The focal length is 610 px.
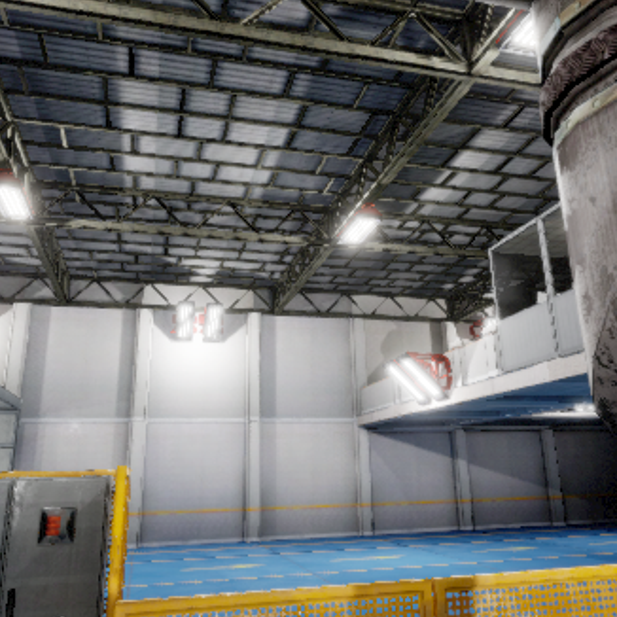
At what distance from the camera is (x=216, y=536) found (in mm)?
20910

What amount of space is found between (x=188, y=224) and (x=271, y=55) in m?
7.81

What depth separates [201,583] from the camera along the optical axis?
13138mm

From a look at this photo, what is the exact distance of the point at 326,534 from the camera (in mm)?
21828

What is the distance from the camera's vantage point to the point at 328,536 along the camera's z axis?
2183 centimetres

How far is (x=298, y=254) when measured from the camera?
65.1 ft

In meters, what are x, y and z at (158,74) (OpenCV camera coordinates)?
(-2.75, -4.29, 10.90)

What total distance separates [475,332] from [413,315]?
2846mm

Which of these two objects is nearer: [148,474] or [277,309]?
[148,474]

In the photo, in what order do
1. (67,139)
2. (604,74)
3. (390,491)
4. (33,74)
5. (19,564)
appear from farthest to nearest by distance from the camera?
(390,491)
(67,139)
(33,74)
(19,564)
(604,74)

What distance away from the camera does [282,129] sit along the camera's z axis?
12772 millimetres

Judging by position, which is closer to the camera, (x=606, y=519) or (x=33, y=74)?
(x=33, y=74)

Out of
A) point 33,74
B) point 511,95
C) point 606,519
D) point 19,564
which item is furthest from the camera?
point 606,519

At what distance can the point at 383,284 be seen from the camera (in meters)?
23.8

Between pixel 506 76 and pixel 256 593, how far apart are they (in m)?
8.51

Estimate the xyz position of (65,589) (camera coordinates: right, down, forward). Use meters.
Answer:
(-1.80, 2.07, 4.60)

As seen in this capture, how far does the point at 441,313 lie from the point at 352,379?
502cm

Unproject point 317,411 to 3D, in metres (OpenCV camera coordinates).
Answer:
(0.31, 3.82, 22.87)

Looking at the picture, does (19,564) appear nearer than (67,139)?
Yes

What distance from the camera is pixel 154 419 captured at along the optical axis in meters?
21.3

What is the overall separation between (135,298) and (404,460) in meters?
11.8

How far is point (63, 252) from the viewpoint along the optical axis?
19.7 metres

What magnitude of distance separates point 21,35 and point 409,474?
19.1 meters
